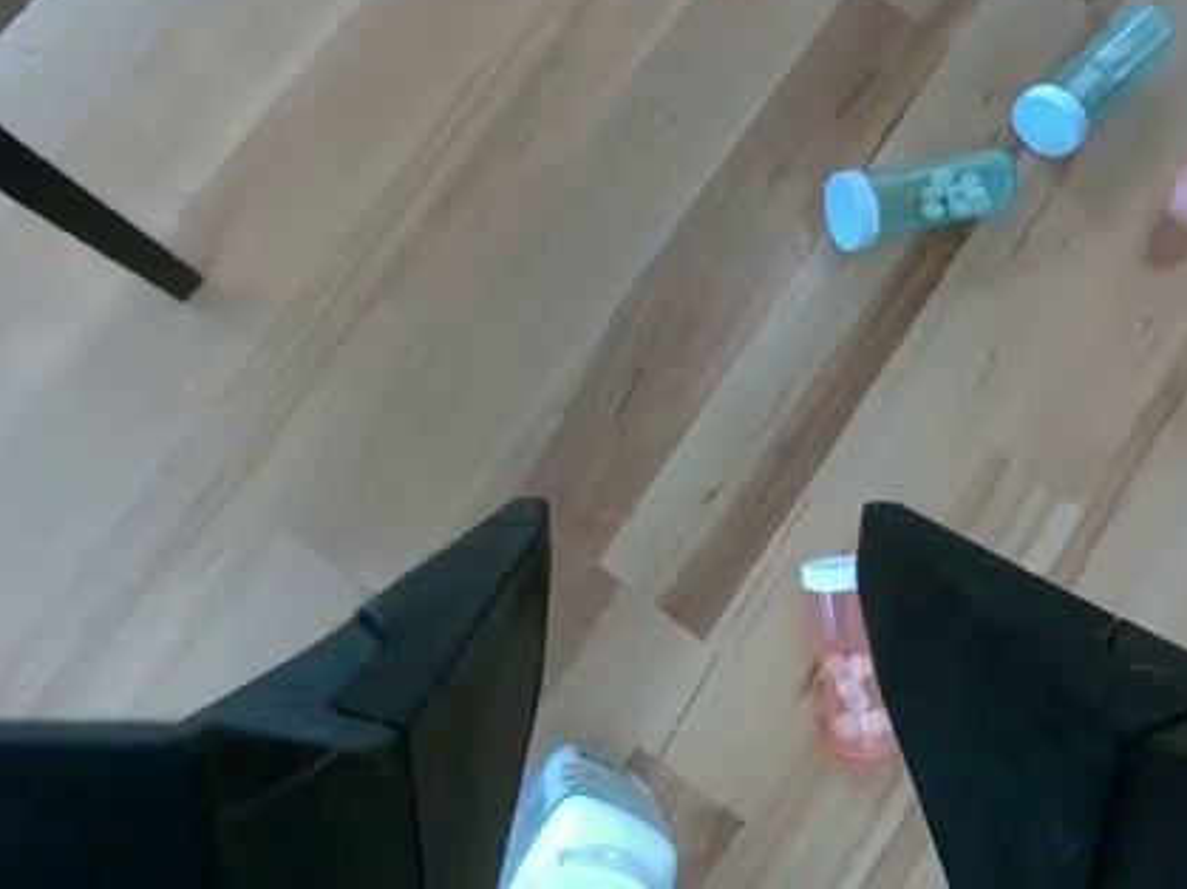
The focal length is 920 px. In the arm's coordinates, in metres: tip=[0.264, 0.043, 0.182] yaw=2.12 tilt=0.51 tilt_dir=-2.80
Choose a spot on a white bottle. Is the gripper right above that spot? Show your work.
White bottle: pixel (587, 842)
Where the gripper would land: (604, 534)
Gap right in the picture ≈ -0.008 m
Gap up in the picture ≈ -0.075 m
Picture right, in the arm's axes = (cos(yaw), sin(yaw)) = (cos(2.12), sin(2.12)) = (-0.522, 0.853)
Picture up, in the arm's axes = (-sin(yaw), cos(yaw)) = (-0.853, -0.522)
Move = gap right × picture right + gap up × picture up = -0.008 × (-0.522, 0.853) + (-0.075) × (-0.853, -0.522) = (0.068, 0.032) m
New position = tip + move = (0.264, 0.043) + (0.068, 0.032) = (0.332, 0.075) m
Distance to move = √(0.068² + 0.032²) = 0.075 m
Lined up (within 0.02 m)? 0.075 ≥ 0.02, so no
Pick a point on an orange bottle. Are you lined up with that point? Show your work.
Orange bottle: pixel (848, 678)
Where the gripper would land: (604, 534)
Gap right in the picture ≈ 0.080 m
Gap up in the picture ≈ -0.047 m
Picture right, in the arm's axes = (cos(yaw), sin(yaw)) = (cos(2.12), sin(2.12)) = (-0.522, 0.853)
Picture up, in the arm's axes = (-sin(yaw), cos(yaw)) = (-0.853, -0.522)
Move = gap right × picture right + gap up × picture up = 0.080 × (-0.522, 0.853) + (-0.047) × (-0.853, -0.522) = (-0.002, 0.093) m
New position = tip + move = (0.264, 0.043) + (-0.002, 0.093) = (0.262, 0.136) m
Distance to move = √((-0.002)² + 0.093²) = 0.093 m
Lined up (within 0.02 m)? 0.093 ≥ 0.02, so no
